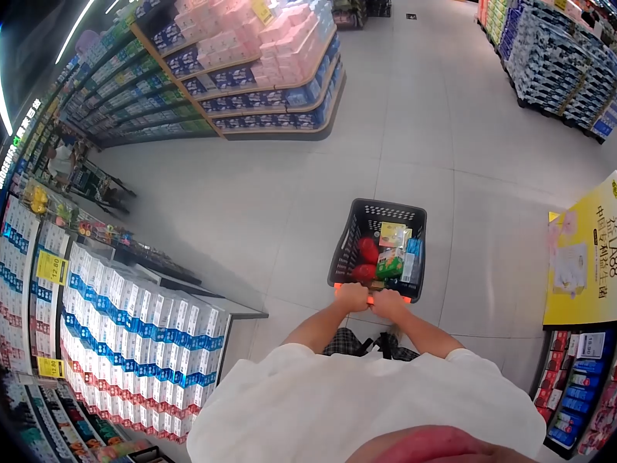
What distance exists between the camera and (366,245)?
1.217 meters

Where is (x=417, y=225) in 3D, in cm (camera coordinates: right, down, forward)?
(56.2, -2.8, 115.1)

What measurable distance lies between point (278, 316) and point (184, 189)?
1.534 metres

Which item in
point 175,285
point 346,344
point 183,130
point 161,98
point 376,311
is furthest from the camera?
point 183,130

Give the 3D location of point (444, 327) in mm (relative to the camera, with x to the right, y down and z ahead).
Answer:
(830, 605, 1217)

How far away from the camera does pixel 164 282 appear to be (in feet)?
3.786

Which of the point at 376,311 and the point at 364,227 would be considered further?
the point at 364,227

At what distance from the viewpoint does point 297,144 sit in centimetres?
204.2

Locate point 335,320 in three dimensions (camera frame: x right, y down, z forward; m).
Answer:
(0.063, 0.211, 0.539)

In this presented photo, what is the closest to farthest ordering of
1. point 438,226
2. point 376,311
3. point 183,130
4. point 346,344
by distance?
point 376,311, point 346,344, point 438,226, point 183,130

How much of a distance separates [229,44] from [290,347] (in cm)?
157.3

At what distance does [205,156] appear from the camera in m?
2.129

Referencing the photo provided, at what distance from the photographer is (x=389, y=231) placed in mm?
1192

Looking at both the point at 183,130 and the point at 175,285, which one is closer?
the point at 175,285

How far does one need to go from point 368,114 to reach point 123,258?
2.174 metres

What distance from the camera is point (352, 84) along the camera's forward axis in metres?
1.972

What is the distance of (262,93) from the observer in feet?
4.873

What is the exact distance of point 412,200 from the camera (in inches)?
63.50

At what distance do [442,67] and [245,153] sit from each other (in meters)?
2.067

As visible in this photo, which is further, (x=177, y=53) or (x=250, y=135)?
(x=250, y=135)

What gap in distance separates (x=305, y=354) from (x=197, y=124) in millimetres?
2553

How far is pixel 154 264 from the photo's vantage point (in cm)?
133.5

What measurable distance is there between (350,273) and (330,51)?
167.3 centimetres
